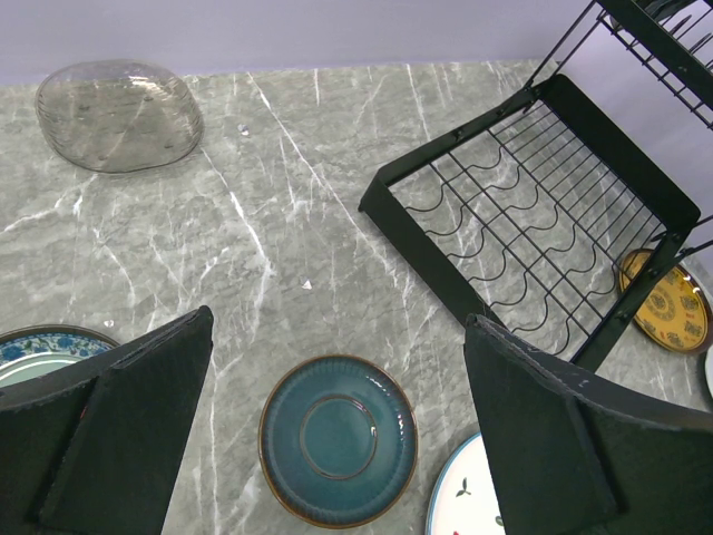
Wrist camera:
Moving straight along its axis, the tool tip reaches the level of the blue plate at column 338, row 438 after 4.7 cm.
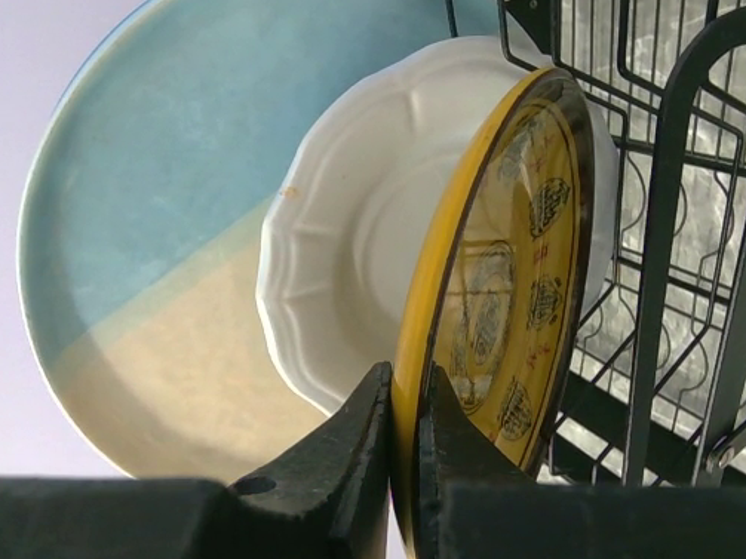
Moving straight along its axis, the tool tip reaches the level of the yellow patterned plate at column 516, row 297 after 5.0 cm.
